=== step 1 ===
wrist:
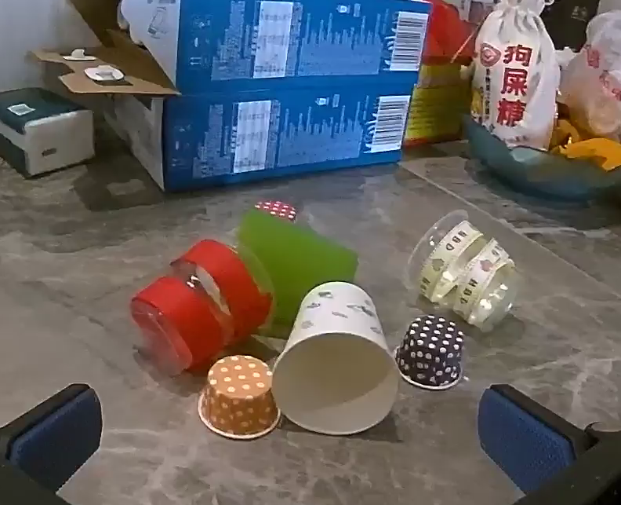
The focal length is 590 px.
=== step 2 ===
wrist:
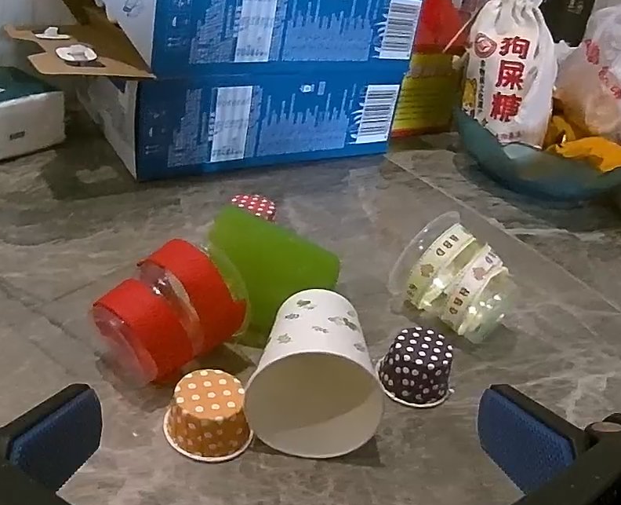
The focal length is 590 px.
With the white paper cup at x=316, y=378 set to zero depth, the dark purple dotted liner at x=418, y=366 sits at two inches.
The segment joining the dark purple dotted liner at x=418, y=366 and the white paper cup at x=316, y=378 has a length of three inches.
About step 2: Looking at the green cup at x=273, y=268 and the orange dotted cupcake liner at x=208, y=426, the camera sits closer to the orange dotted cupcake liner.
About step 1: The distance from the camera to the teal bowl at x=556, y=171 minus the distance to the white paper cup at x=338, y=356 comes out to twelve inches.
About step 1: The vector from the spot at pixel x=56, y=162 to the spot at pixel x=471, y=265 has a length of seventeen inches.
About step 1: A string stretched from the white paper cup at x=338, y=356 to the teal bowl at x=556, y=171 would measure seventeen inches.
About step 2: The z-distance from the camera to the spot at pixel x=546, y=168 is twenty-three inches.
